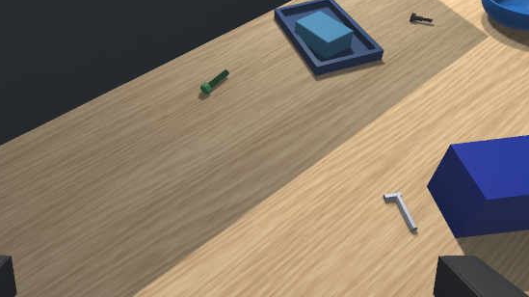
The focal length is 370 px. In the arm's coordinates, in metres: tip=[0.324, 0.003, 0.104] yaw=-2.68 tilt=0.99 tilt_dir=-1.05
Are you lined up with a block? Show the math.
Block: pixel (484, 186)
Where the gripper would land if lowered vertically: below the picture
Error right in the picture ≈ 0.176 m
Error up in the picture ≈ 0.113 m
Picture right, in the arm's axes = (cos(yaw), sin(yaw)) = (cos(-2.68), sin(-2.68)) = (-0.895, -0.445)
Picture up, in the arm's axes = (-sin(yaw), cos(yaw)) = (0.445, -0.895)
Move = error right × picture right + error up × picture up = 0.176 × (-0.895, -0.445) + 0.113 × (0.445, -0.895) = (-0.107, -0.179) m
Target = tip + move = (0.324, 0.003) + (-0.107, -0.179) = (0.217, -0.176) m
Length of the move = √((-0.107)² + (-0.179)²) = 0.209 m
Lined up (within 0.02 m)? 0.209 ≥ 0.02, so no
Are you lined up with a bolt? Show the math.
Bolt: pixel (213, 82)
Where the gripper would land if lowered vertically: below the picture
Error right in the picture ≈ -0.030 m
Error up in the picture ≈ 0.308 m
Picture right, in the arm's axes = (cos(yaw), sin(yaw)) = (cos(-2.68), sin(-2.68)) = (-0.895, -0.445)
Picture up, in the arm's axes = (-sin(yaw), cos(yaw)) = (0.445, -0.895)
Move = error right × picture right + error up × picture up = -0.030 × (-0.895, -0.445) + 0.308 × (0.445, -0.895) = (0.164, -0.262) m
Target = tip + move = (0.324, 0.003) + (0.164, -0.262) = (0.488, -0.259) m
Length of the move = √(0.164² + (-0.262)²) = 0.309 m
Lined up (within 0.02 m)? 0.309 ≥ 0.02, so no
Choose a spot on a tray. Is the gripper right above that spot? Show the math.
Tray: pixel (340, 60)
Where the gripper would land if lowered vertically: below the picture
Error right in the picture ≈ 0.126 m
Error up in the picture ≈ 0.327 m
Picture right, in the arm's axes = (cos(yaw), sin(yaw)) = (cos(-2.68), sin(-2.68)) = (-0.895, -0.445)
Picture up, in the arm's axes = (-sin(yaw), cos(yaw)) = (0.445, -0.895)
Move = error right × picture right + error up × picture up = 0.126 × (-0.895, -0.445) + 0.327 × (0.445, -0.895) = (0.033, -0.349) m
Target = tip + move = (0.324, 0.003) + (0.033, -0.349) = (0.357, -0.346) m
Length of the move = √(0.033² + (-0.349)²) = 0.351 m
Lined up (within 0.02 m)? 0.351 ≥ 0.02, so no
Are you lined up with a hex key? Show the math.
Hex key: pixel (402, 208)
Where the gripper would land if lowered vertically: below the picture
Error right in the picture ≈ 0.137 m
Error up in the picture ≈ 0.128 m
Picture right, in the arm's axes = (cos(yaw), sin(yaw)) = (cos(-2.68), sin(-2.68)) = (-0.895, -0.445)
Picture up, in the arm's axes = (-sin(yaw), cos(yaw)) = (0.445, -0.895)
Move = error right × picture right + error up × picture up = 0.137 × (-0.895, -0.445) + 0.128 × (0.445, -0.895) = (-0.066, -0.176) m
Target = tip + move = (0.324, 0.003) + (-0.066, -0.176) = (0.258, -0.173) m
Length of the move = √((-0.066)² + (-0.176)²) = 0.188 m
Lined up (within 0.02 m)? 0.188 ≥ 0.02, so no
